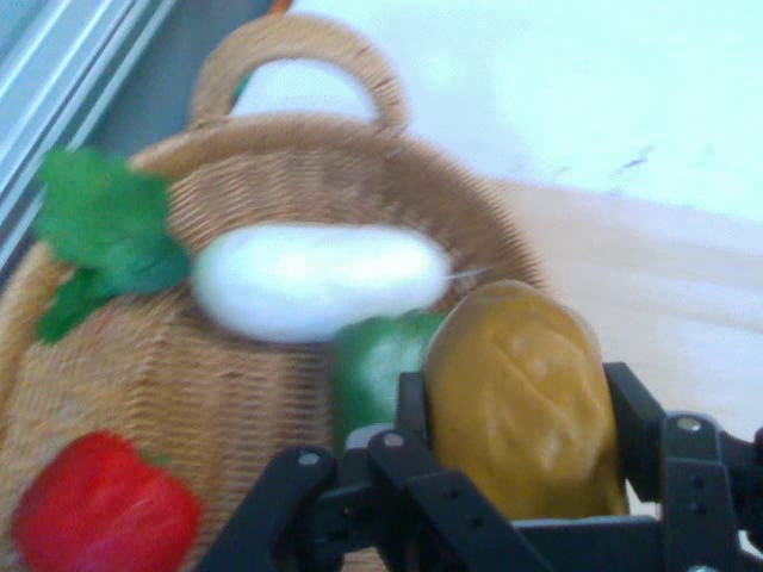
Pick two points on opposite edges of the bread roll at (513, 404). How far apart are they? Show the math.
True size ≈ 4.0 cm
Endpoints: (430, 417), (608, 390)
Size in pixels = √((608 − 430)² + (417 − 390)²) = 180 px
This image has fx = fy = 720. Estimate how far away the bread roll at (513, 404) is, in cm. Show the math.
Distance from the camera = focal length × true size / size in pixels = 720 × 4.0 / 180 = 16.0 cm
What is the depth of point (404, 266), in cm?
35.6
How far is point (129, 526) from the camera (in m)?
0.31
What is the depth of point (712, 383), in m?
0.40
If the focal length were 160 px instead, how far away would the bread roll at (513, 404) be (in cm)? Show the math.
Distance from the camera = focal length × true size / size in pixels = 160 × 4.0 / 180 = 3.6 cm
